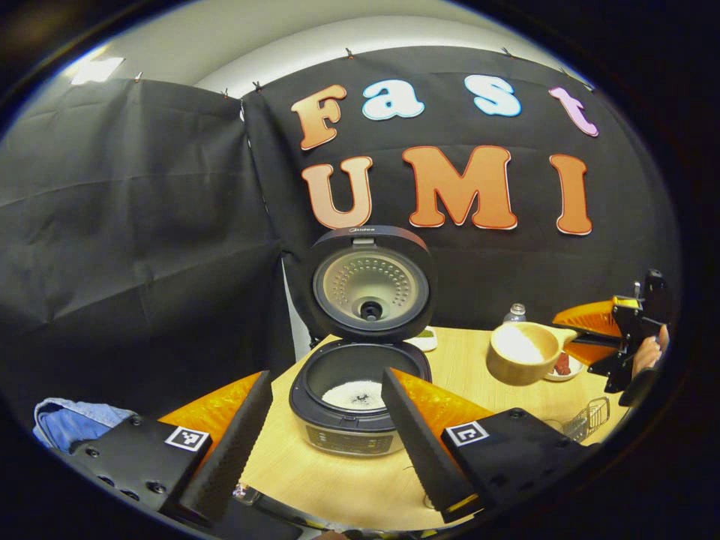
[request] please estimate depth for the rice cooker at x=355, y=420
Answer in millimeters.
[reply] 268 mm.
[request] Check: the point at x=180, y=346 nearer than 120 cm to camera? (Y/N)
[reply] Y.
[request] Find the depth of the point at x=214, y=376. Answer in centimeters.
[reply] 71.1 cm.
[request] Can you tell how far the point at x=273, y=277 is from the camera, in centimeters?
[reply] 107.5 cm.
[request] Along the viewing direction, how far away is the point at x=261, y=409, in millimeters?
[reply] 106 mm.
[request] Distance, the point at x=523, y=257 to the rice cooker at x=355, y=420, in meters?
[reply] 0.732 m.
